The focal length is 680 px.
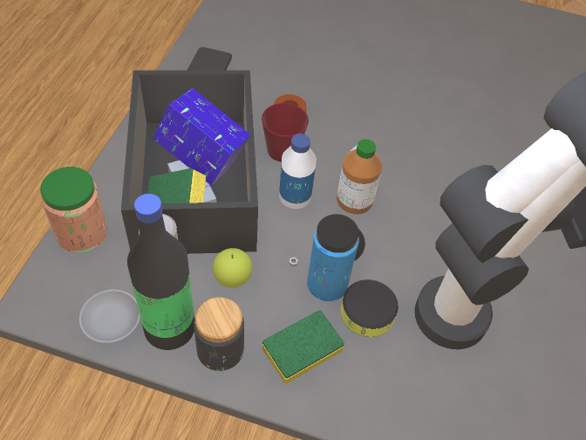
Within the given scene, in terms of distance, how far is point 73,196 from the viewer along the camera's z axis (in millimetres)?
1002

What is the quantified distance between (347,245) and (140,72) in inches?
19.56

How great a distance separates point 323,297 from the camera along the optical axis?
1052 millimetres

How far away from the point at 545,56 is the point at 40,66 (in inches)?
71.97

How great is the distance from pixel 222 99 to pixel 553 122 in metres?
0.62

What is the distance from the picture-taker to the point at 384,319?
101.5 centimetres

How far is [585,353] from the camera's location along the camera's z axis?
1.04 metres

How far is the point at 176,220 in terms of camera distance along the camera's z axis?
1.03 m

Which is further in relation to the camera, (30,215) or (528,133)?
(30,215)

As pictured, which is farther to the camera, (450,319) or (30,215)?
(30,215)

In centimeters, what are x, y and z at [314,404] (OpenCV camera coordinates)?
(3.0, 26.1, 96.7)

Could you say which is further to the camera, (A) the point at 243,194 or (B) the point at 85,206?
(A) the point at 243,194

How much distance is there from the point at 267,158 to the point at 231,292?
28.5 cm

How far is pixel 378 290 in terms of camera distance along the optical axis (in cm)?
104.4

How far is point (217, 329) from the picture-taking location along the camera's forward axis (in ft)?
2.99

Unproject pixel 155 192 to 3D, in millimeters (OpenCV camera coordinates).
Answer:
(-220, -44, 1098)

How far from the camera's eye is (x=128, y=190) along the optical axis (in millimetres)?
1020
